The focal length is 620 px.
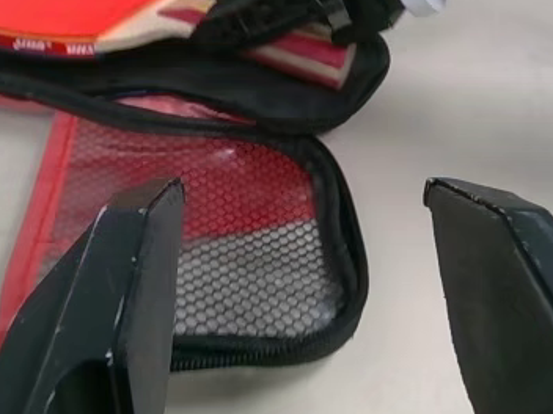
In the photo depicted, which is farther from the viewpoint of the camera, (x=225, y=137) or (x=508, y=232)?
(x=225, y=137)

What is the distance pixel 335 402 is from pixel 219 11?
183mm

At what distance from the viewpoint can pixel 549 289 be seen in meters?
0.069

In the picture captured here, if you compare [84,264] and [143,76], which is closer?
[84,264]

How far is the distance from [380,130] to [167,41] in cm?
11.7

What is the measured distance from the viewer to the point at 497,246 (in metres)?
0.079

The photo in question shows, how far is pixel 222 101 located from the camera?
274 millimetres

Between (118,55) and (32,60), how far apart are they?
43 millimetres

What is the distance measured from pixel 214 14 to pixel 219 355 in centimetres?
16.5

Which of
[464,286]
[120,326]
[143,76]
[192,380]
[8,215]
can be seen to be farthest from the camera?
[143,76]

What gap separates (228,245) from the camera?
232 millimetres

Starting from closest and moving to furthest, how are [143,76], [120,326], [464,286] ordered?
[120,326] → [464,286] → [143,76]

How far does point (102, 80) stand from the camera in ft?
0.957

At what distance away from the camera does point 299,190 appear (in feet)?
0.827

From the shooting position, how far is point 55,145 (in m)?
0.266

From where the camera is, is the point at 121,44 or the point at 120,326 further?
the point at 121,44

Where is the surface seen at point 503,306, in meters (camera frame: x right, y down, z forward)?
(0.028, 0.012, 0.078)

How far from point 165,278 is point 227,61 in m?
0.233

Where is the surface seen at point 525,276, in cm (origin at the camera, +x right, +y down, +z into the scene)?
(2.8, 0.8, 7.2)

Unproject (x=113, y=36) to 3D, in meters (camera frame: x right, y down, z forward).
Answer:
(-0.078, -0.081, 0.287)

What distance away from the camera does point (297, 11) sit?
0.268 metres

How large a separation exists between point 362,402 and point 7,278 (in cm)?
12.9

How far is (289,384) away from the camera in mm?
198
